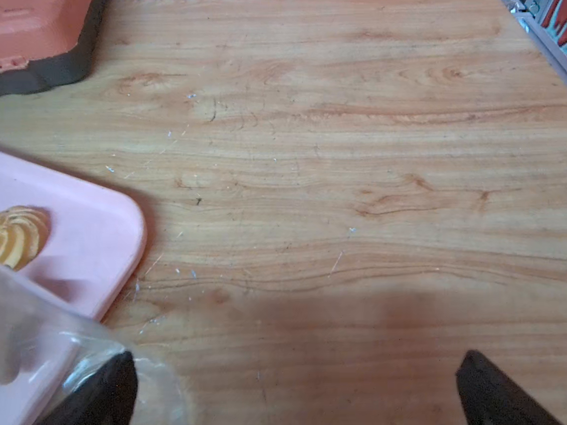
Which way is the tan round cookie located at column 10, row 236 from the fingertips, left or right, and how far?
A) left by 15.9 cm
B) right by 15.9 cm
A)

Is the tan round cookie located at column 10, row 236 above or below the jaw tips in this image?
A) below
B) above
B)

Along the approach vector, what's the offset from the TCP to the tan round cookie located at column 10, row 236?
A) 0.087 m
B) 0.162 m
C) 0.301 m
A)

